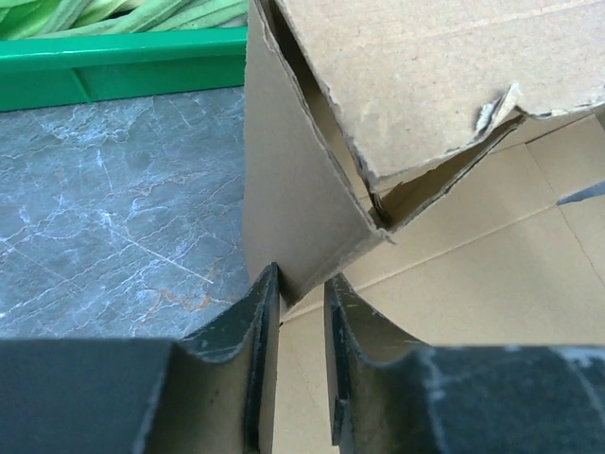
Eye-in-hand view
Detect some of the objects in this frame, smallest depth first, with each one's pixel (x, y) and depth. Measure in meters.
- green plastic crate: [62, 71], 0.210 m
- green bean: [103, 26], 0.210 m
- green bean: [240, 21], 0.224 m

